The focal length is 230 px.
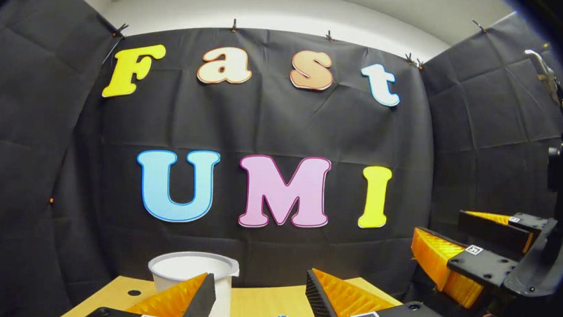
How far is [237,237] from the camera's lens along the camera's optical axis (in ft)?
1.87

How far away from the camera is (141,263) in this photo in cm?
49.7

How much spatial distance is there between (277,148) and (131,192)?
445 mm

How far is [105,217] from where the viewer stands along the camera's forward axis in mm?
491

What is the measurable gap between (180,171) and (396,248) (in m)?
0.77

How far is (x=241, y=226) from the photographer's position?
0.58 m

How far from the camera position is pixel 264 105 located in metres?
0.63

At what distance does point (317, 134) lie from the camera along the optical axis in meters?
0.66

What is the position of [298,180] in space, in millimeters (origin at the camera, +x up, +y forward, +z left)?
(-71, 628, -50)

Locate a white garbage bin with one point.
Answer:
[195, 269]

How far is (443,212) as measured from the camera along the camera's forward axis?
66.0 cm

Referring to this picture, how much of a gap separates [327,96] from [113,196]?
0.74 meters

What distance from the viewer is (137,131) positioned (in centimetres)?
55.4

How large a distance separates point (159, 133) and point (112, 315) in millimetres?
613

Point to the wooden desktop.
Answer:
(257, 315)

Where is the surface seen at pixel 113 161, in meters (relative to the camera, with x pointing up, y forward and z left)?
(0.004, 0.524, 0.490)
